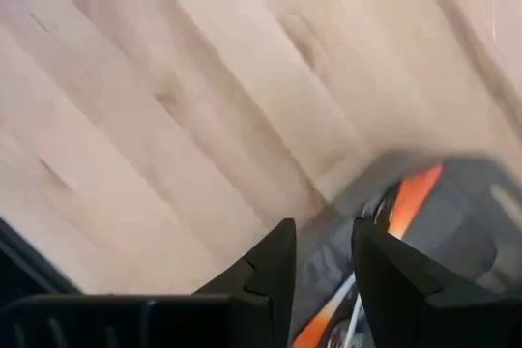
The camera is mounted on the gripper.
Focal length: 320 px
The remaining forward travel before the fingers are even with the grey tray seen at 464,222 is 11 cm.
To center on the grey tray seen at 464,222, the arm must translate right.
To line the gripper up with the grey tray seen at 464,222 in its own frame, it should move 11 cm right and 6 cm down.
